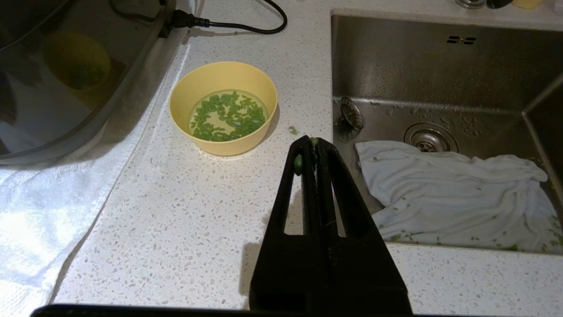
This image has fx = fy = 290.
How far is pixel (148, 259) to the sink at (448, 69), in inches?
21.5
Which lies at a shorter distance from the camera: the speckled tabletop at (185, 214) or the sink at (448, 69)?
speckled tabletop
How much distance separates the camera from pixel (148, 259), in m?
0.290
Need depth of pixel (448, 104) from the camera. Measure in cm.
56.6
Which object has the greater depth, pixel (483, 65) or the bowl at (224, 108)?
pixel (483, 65)
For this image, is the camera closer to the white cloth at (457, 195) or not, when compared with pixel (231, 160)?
nope
